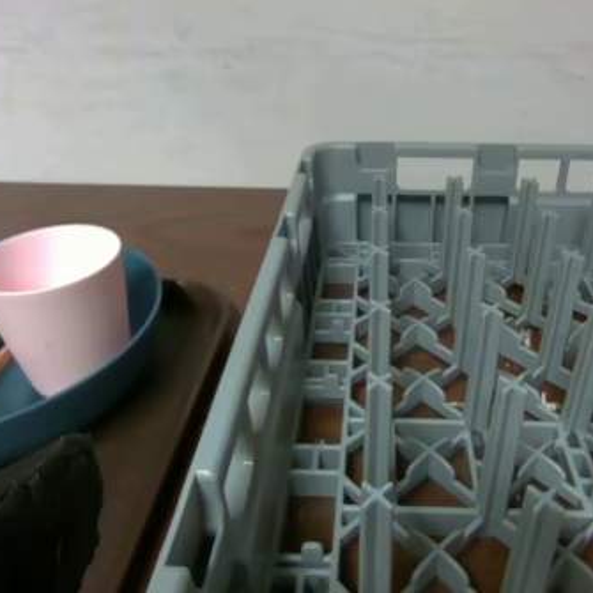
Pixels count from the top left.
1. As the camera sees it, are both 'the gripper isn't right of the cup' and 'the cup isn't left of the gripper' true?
No.
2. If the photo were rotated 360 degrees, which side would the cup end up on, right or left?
Left.
